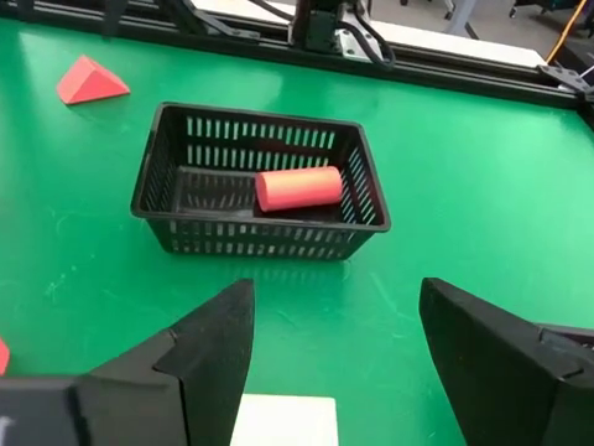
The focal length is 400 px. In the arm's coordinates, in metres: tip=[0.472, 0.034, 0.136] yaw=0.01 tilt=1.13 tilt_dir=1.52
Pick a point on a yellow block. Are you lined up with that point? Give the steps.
Yellow block: at (282, 419)
Going straight down, the gripper lands at: (295, 419)
Gap right in the image ≈ -0.006 m
Gap up in the image ≈ -0.001 m
Image right, in the arm's axes = (cos(yaw), sin(yaw)) = (cos(0.01), sin(0.01)) = (1.000, 0.010)
Image up, in the arm's axes = (-sin(yaw), cos(yaw)) = (-0.010, 1.000)
Move = gap right × image right + gap up × image up = -0.006 × (1.000, 0.010) + (-0.001) × (-0.010, 1.000) = (-0.006, -0.001) m
New position = tip + move = (0.472, 0.034) + (-0.006, -0.001) = (0.466, 0.033) m
Length of the move = √((-0.006)² + (-0.001)²) = 0.006 m
Lined up (within 0.02 m)? 0.006 < 0.02, so yes
